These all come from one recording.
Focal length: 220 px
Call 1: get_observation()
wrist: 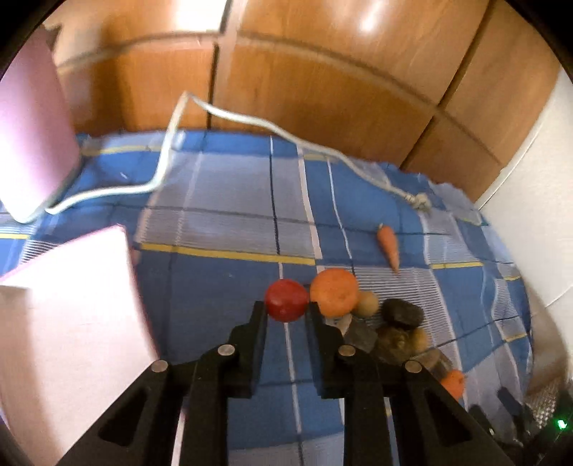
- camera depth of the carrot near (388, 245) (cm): 24
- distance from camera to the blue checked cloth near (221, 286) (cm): 17
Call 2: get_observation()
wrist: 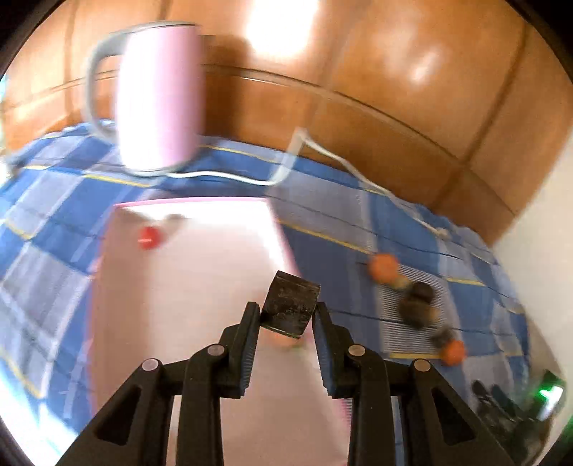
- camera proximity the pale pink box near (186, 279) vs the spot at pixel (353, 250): pale pink box near (186, 279)
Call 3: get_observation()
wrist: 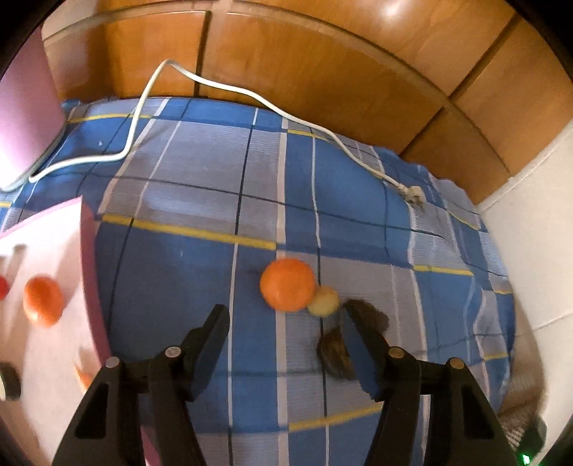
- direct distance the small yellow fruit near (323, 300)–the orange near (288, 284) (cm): 4
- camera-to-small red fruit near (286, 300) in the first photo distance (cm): 12
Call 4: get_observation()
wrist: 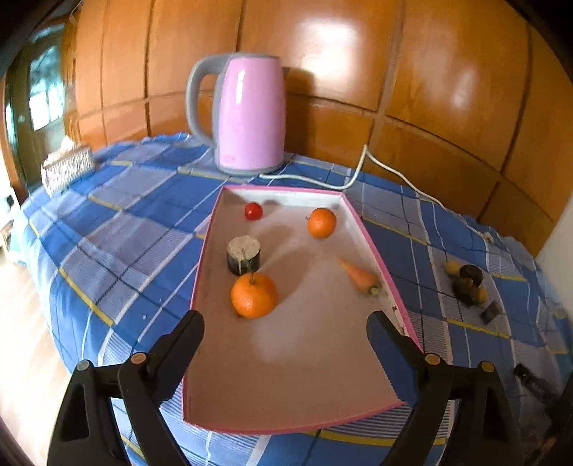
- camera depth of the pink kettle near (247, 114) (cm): 33
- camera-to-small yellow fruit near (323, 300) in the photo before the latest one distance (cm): 17
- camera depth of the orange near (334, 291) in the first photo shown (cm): 16
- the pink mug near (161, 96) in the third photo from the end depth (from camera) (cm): 21
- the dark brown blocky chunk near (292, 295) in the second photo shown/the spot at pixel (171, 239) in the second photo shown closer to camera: dark brown blocky chunk near (292, 295) in the second photo shown
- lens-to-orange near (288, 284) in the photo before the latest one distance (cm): 15
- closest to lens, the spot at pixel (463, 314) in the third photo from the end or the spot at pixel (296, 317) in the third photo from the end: spot at pixel (296, 317) in the third photo from the end
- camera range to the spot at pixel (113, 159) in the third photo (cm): 17
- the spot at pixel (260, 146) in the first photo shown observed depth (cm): 28
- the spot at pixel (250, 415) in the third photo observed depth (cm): 13
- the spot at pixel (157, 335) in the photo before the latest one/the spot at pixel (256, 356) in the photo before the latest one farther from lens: spot at pixel (256, 356) in the photo before the latest one
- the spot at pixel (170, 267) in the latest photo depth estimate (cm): 23
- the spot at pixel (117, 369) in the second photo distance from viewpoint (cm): 13
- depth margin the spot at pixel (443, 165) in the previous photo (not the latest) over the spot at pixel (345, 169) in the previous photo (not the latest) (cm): 12
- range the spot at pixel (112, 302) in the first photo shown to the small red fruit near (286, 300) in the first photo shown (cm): 14
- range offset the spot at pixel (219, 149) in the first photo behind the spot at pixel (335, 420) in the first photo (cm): 13
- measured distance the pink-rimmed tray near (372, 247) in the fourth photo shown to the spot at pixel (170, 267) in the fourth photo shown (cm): 24
